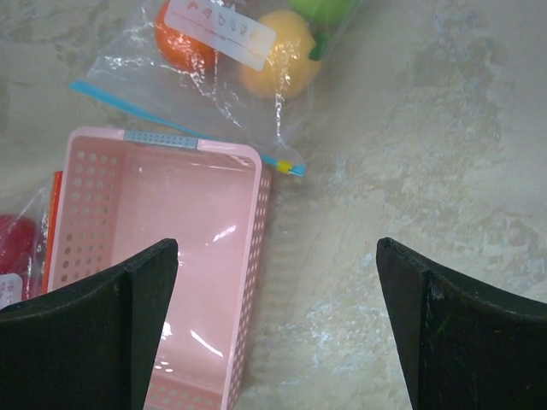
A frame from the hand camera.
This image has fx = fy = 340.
Where does the white label @ (228, 32) sit laterally compared with the fingertips?
a: right 4.8 cm
b: left 4.8 cm
Answer: b
Q: lateral offset of the pink basket @ (138, 190) from the end effector's fingertips.
a: left 17.5 cm
b: right 17.5 cm
Answer: a
how far left-right is the orange @ (183, 51) relative to the hand
a: left 9.9 cm
b: right 9.9 cm
Answer: a
How far must you still advance to be level with the orange @ (183, 51)?
a: 78.7 cm
b: 26.5 cm
c: 45.6 cm
Answer: b
In gripper-forward terms, how far away is the pink basket @ (138, 190) from the tips?
a: 11.5 cm
b: 20.0 cm
Answer: b
From the fingertips, how far forward (along the gripper axis) is the white label @ (228, 32)?
a: 37.2 cm
b: 25.9 cm
Answer: b
